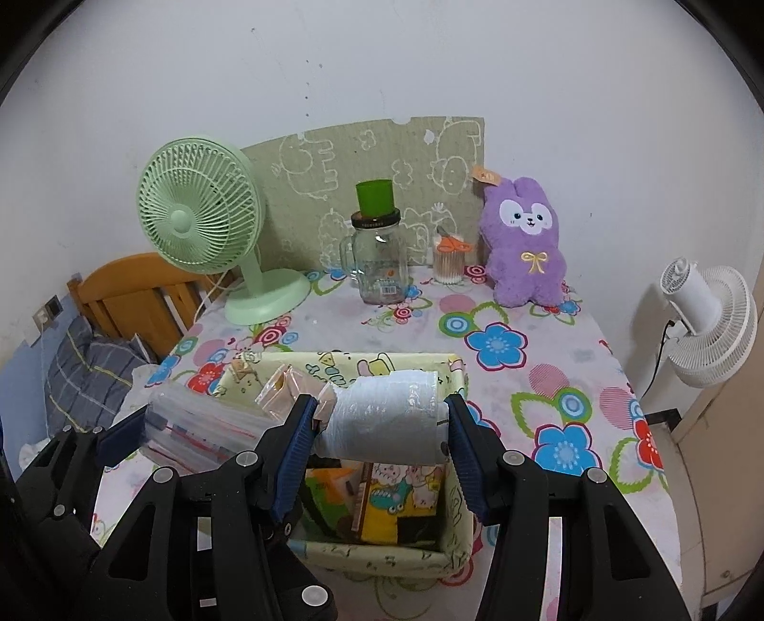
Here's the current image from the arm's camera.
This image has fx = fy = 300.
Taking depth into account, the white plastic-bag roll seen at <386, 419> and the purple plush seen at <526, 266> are 376 millimetres apart.
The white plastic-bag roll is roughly 44 millimetres across.
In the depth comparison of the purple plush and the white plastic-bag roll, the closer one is the white plastic-bag roll.
